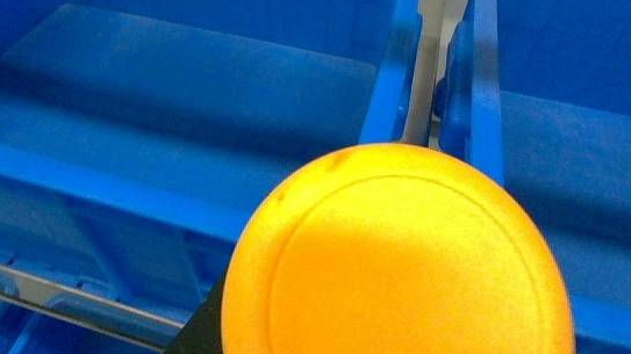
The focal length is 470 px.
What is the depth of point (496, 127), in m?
0.244
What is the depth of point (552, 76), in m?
0.458
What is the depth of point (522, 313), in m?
0.065
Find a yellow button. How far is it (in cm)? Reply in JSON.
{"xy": [395, 274], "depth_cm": 6.9}
